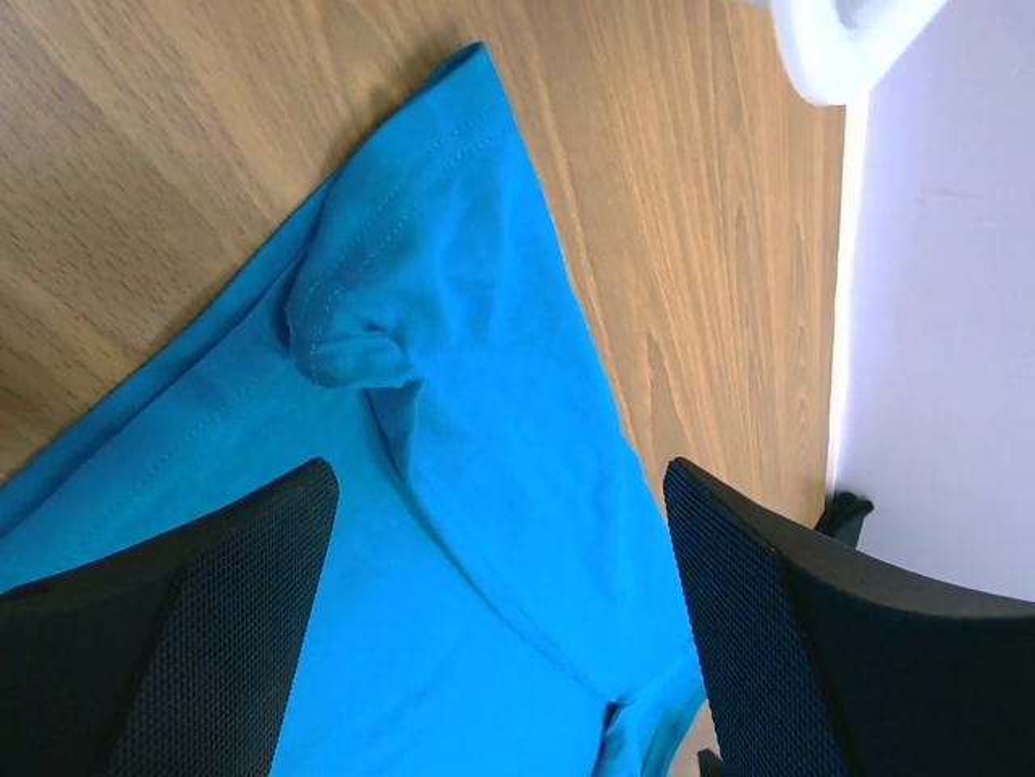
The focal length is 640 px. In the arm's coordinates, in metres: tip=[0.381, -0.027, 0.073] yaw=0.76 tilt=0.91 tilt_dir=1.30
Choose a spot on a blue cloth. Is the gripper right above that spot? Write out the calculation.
Blue cloth: pixel (502, 627)
Spot straight below the gripper: (355, 394)
Offset right in the image ≈ 0.063 m
Offset up in the image ≈ -0.148 m
Image right, in the arm's axes = (cos(yaw), sin(yaw)) = (cos(0.76), sin(0.76)) = (0.725, 0.689)
Image up, in the arm's axes = (-sin(yaw), cos(yaw)) = (-0.689, 0.725)
Move = offset right · image right + offset up · image up = 0.063 · (0.725, 0.689) + (-0.148) · (-0.689, 0.725) = (0.148, -0.064) m
Target = tip + move = (0.381, -0.027) + (0.148, -0.064) = (0.529, -0.091) m
Length of the move = √(0.148² + (-0.064)²) = 0.161 m
Lined up (within 0.02 m)? 0.161 ≥ 0.02, so no
